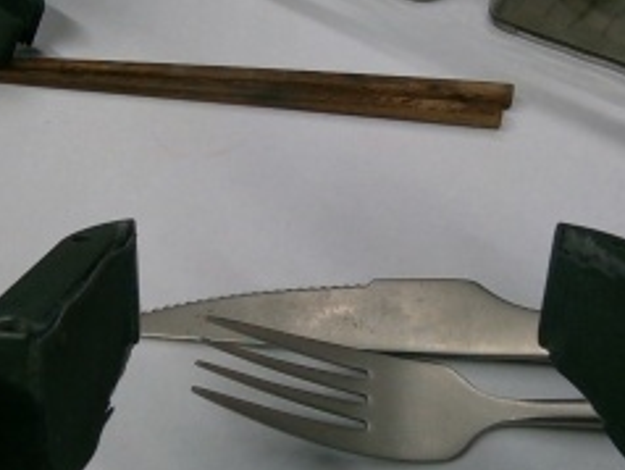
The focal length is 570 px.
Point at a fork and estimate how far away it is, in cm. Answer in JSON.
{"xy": [416, 413], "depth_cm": 12.5}
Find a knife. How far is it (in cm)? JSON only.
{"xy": [439, 316], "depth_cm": 13.9}
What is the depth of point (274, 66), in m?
0.21
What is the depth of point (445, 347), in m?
0.13
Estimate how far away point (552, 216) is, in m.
0.15
